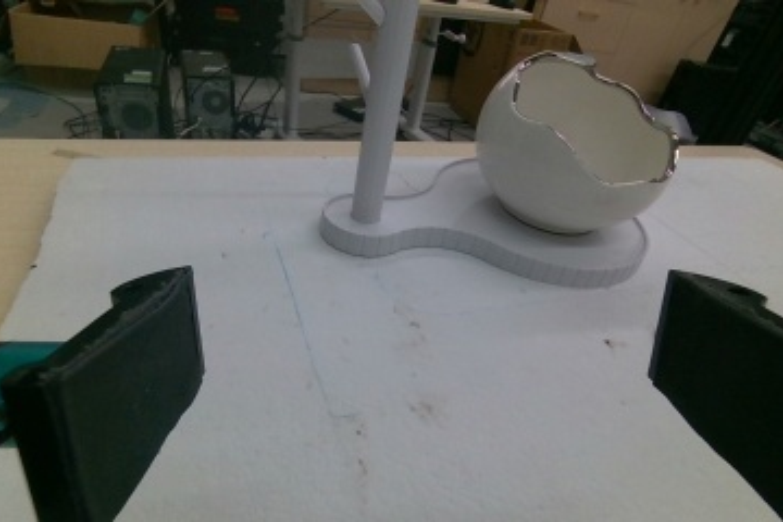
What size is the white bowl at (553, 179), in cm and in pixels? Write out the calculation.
Physical span ≈ 12.3 cm
Edges: (501, 81), (633, 213)
Span in the image = √((633 - 501)² + (213 - 81)²) = 187 px
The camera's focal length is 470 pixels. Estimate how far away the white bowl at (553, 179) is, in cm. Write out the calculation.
Depth = focal length · physical span / span in the image = 470 · 12.3 / 187 = 30.9 cm
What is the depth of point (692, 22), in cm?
257.0
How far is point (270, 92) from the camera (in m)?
2.252
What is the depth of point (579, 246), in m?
0.331
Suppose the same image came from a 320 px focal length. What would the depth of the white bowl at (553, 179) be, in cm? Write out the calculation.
Depth = focal length · physical span / span in the image = 320 · 12.3 / 187 = 21.0 cm
